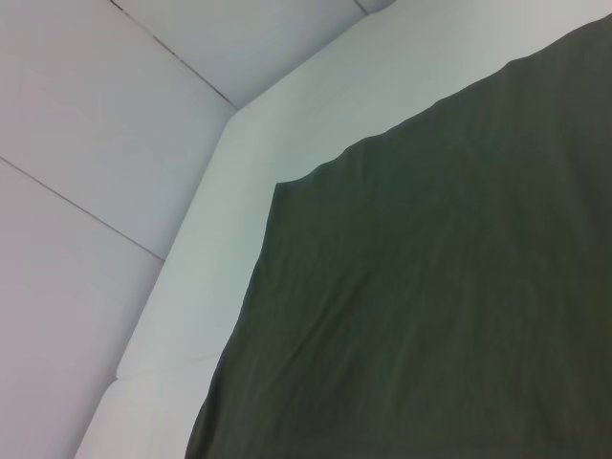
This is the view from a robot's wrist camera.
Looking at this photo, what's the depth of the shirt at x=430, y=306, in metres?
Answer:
That's 0.47 m.
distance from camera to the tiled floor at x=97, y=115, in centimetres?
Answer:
Estimated at 101 cm.
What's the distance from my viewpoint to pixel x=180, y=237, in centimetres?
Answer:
Around 103 cm.
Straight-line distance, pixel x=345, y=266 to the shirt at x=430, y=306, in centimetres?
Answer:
Roughly 14 cm.
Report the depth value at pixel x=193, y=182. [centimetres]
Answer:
Looks like 111 cm.
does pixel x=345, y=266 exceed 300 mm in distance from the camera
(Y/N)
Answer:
Y
